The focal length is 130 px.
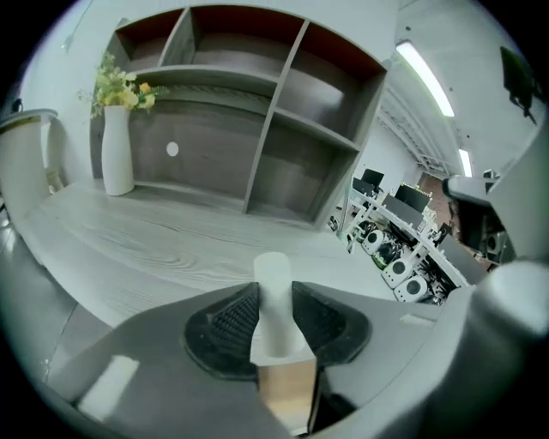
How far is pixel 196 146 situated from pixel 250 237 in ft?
1.159

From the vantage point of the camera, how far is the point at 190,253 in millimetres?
195

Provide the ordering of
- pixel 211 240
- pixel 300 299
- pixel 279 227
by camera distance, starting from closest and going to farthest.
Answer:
pixel 300 299
pixel 211 240
pixel 279 227

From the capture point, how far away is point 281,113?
233mm

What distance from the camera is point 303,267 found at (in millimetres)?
251

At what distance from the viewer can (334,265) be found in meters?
0.284

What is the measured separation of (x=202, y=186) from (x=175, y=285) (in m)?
0.376

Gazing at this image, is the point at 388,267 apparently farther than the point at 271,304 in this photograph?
Yes

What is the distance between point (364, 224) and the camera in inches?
86.92

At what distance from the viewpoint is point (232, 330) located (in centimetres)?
6.6

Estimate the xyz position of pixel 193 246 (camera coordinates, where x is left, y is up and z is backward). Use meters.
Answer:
(0.146, -0.050, -0.209)

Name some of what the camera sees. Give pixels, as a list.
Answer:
- long white ceiling strip lamp [425, 78]

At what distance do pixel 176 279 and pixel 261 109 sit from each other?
0.453 meters

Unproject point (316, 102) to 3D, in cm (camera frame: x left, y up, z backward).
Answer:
(-13.2, 36.4, -31.0)

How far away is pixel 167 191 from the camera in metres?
0.327

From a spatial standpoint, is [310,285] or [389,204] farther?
[389,204]

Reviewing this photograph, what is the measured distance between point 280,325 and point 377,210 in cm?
289.4

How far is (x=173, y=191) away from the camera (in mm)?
339
